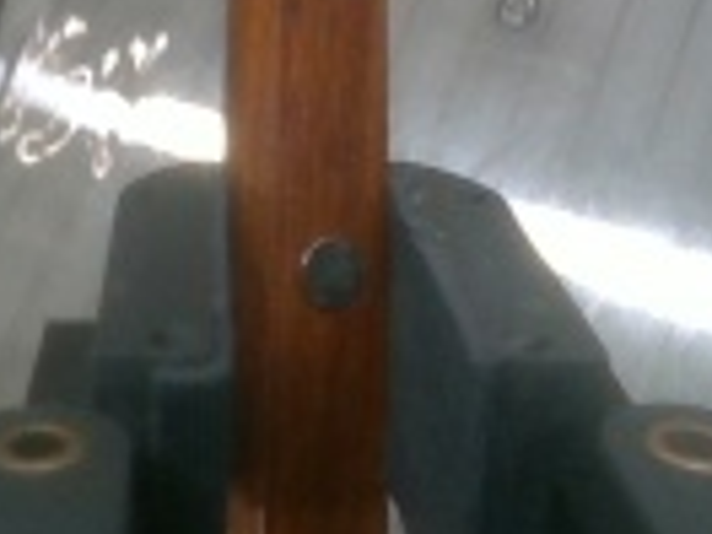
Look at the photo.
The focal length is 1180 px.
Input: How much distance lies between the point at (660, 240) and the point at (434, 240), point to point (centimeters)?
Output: Around 10.8 centimeters.
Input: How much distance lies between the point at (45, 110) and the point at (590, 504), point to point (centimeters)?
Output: Around 14.2 centimeters.
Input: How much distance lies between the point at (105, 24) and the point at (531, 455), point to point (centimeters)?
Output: Around 14.1 centimeters.
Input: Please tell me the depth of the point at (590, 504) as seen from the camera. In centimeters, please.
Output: I'd say 7.2 centimeters.
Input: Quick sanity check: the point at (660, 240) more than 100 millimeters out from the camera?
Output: Yes
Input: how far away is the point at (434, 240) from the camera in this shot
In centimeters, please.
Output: The depth is 8.5 centimeters.
